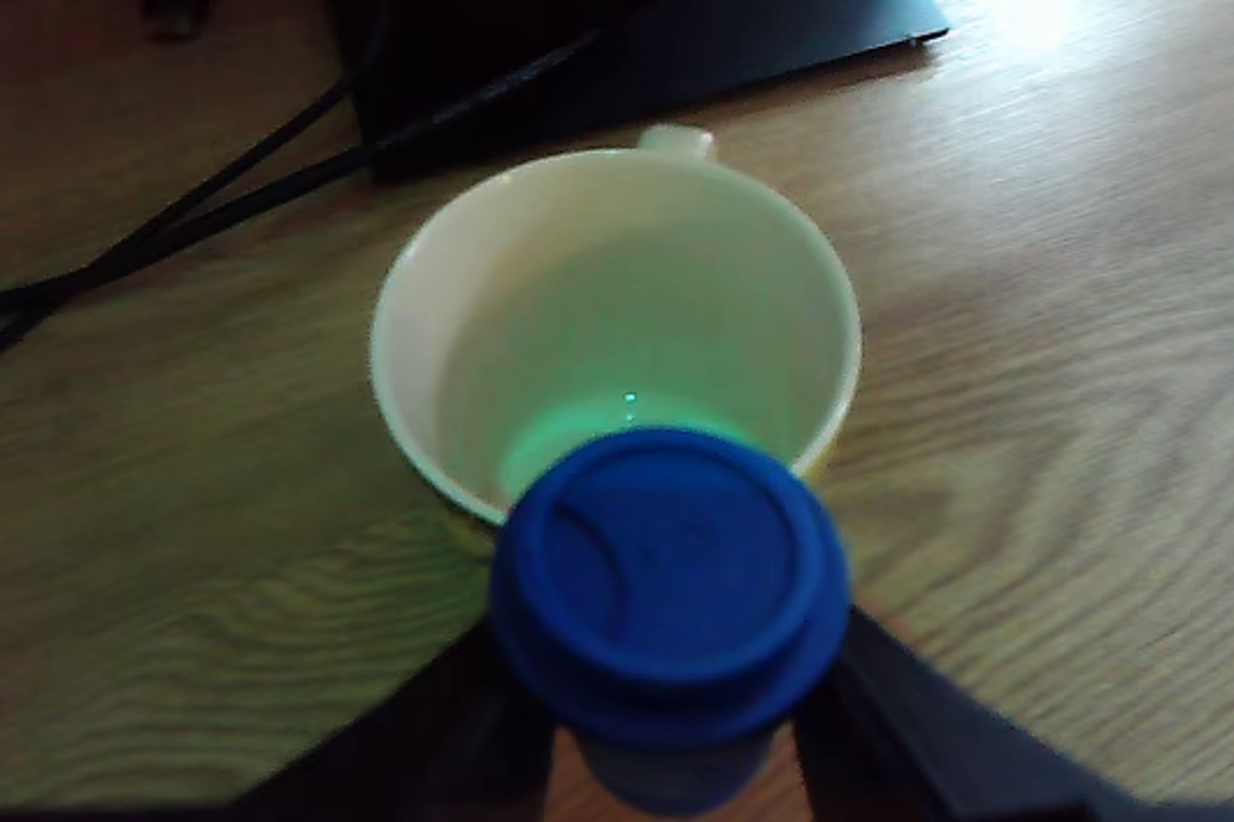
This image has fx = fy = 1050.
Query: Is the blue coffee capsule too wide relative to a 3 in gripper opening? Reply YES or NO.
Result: NO.
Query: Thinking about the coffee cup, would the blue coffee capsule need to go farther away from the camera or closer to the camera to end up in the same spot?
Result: Farther.
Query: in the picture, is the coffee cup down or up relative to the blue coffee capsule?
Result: Up.
